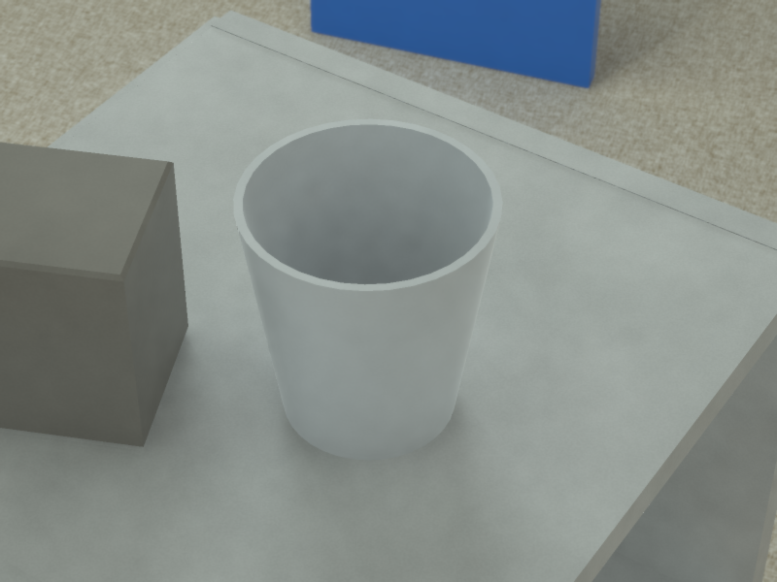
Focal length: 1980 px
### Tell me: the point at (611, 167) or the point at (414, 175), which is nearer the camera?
The point at (414, 175).

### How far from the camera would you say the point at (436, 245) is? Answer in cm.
Approximately 67.2 centimeters.

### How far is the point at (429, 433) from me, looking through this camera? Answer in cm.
Approximately 66.6 centimeters.

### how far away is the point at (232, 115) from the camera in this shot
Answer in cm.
Approximately 80.6 centimeters.

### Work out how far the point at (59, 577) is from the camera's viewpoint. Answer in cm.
Approximately 62.7 centimeters.

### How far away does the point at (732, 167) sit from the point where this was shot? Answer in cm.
Approximately 280.9 centimeters.

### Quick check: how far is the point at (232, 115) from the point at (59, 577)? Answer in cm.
Approximately 24.5 centimeters.

